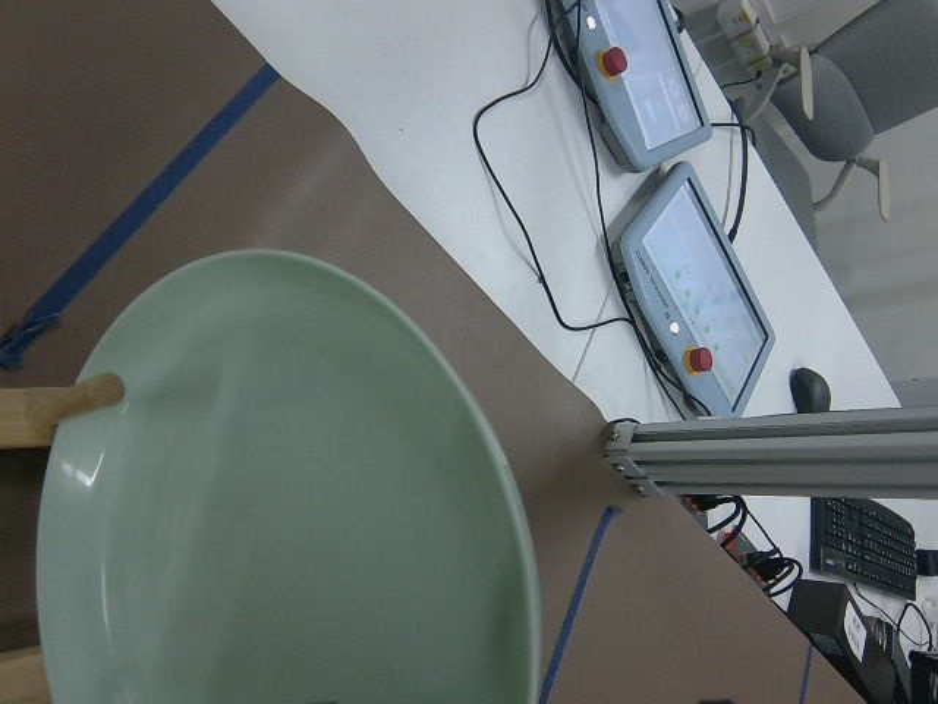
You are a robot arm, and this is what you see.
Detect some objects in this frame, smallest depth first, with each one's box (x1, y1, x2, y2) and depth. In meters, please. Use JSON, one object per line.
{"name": "pale green plate", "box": [38, 251, 539, 704], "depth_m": 0.227}
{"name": "tablet with red button", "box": [553, 0, 711, 172], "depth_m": 0.821}
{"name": "tablet with red button", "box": [613, 163, 774, 417], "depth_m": 0.843}
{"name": "black computer mouse", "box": [790, 367, 831, 414], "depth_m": 1.039}
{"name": "black keyboard", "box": [810, 497, 917, 600], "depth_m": 1.131}
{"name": "gray office chair", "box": [771, 0, 938, 220], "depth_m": 1.807}

